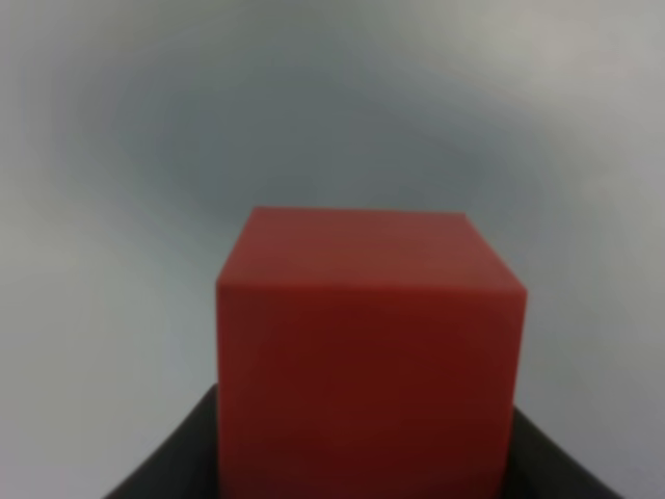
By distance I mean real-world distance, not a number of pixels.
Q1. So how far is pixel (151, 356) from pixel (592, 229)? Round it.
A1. Best guess: 15 centimeters.

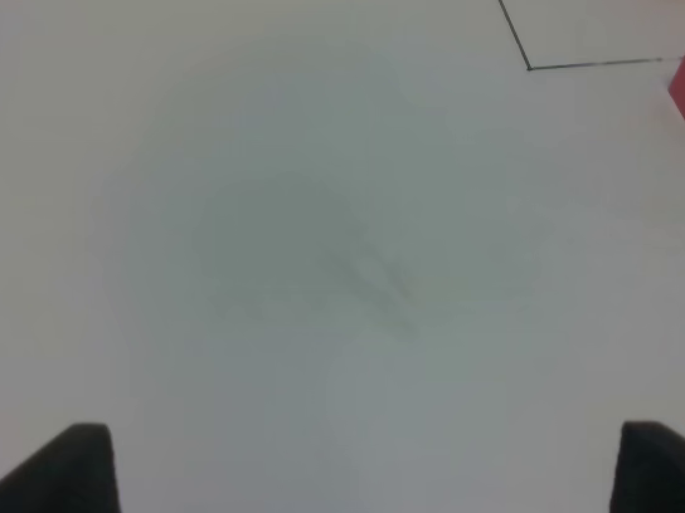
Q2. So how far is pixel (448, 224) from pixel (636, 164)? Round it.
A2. Best guess: 14 centimeters.

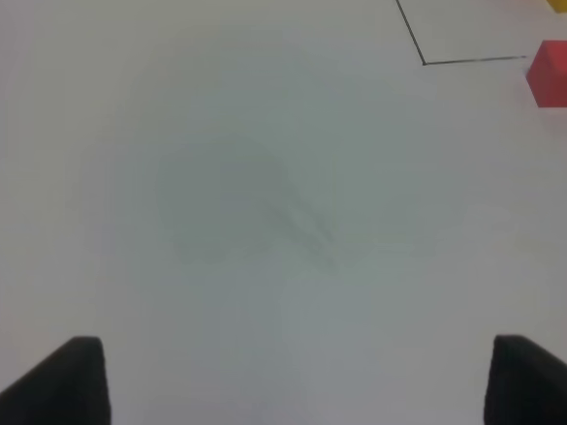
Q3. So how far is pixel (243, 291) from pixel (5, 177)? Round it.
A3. Best guess: 19 centimeters.

